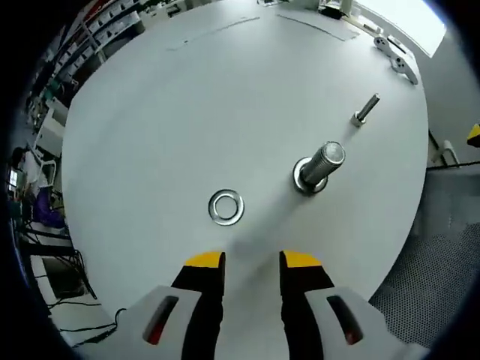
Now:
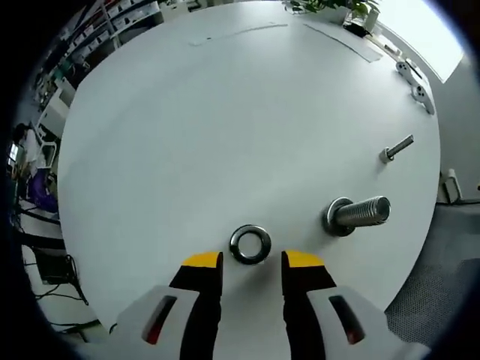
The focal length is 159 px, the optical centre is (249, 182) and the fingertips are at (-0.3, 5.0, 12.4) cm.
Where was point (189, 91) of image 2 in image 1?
[173, 91]
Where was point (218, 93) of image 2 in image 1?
[198, 88]
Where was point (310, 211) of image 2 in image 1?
[281, 176]
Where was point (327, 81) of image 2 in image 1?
[299, 63]
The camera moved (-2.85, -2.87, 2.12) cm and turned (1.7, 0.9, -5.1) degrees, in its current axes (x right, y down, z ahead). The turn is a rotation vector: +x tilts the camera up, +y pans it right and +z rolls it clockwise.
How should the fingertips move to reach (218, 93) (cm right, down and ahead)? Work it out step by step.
In image 1: (198, 88)
Lens distortion: too large to triangulate
Depth by eye: about 18.3 cm
Right of the camera: about -4.0 cm
Down from the camera: about -11.8 cm
From the fingertips = (right, down, depth) - fingertips = (-4.0, -11.8, 18.3) - (-0.3, 5.0, 12.4) = (-3.7, -16.8, 5.9) cm
Between the fingers? no
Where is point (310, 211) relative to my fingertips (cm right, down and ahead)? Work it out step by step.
In image 1: (281, 176)
Lens distortion: too large to triangulate
Depth by eye: about 14.2 cm
Right of the camera: about 5.9 cm
Down from the camera: about 2.8 cm
From the fingertips = (right, down, depth) - fingertips = (5.9, 2.8, 14.2) - (-0.3, 5.0, 12.4) = (6.2, -2.2, 1.8) cm
Between the fingers? no
